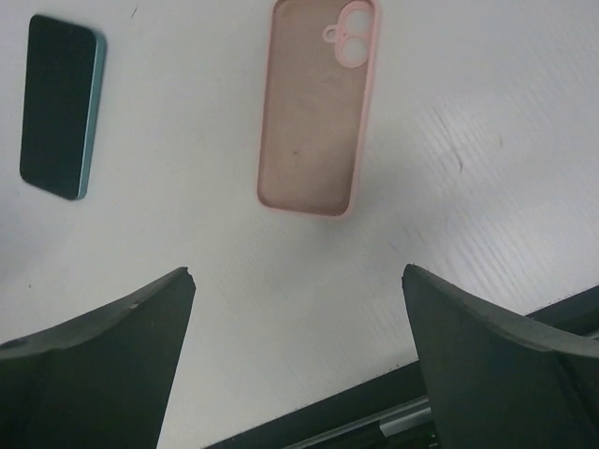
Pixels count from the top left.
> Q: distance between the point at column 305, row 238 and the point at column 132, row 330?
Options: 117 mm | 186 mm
186 mm
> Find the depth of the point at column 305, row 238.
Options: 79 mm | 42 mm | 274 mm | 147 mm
274 mm
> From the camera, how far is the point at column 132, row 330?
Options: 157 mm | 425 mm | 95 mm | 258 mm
95 mm
